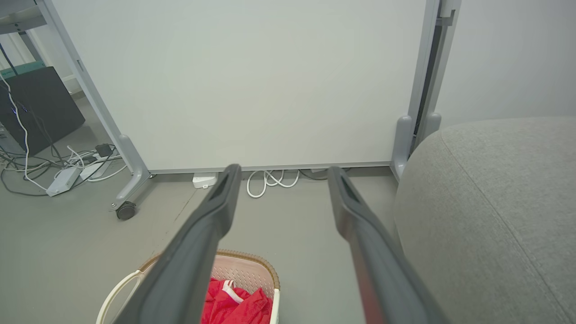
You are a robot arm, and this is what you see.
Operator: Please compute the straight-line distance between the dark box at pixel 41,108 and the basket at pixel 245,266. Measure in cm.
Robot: 190.4 cm
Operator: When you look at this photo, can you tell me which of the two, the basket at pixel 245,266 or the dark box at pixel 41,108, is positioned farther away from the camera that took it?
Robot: the dark box
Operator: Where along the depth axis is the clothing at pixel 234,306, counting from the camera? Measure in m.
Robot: 0.430 m
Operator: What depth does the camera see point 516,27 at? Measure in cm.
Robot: 47.9 cm
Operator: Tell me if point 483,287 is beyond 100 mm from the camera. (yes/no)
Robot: yes
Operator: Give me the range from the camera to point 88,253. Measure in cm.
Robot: 66.5 cm
